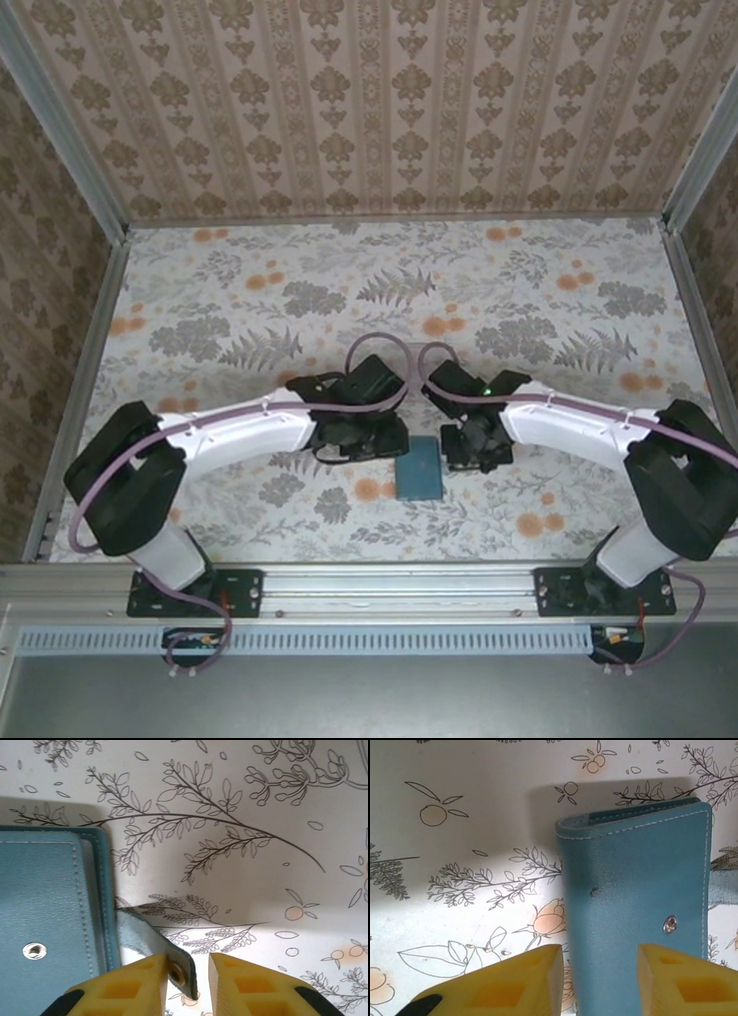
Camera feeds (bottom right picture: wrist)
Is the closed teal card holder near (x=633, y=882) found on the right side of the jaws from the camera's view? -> yes
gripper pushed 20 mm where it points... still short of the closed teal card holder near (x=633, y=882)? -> yes
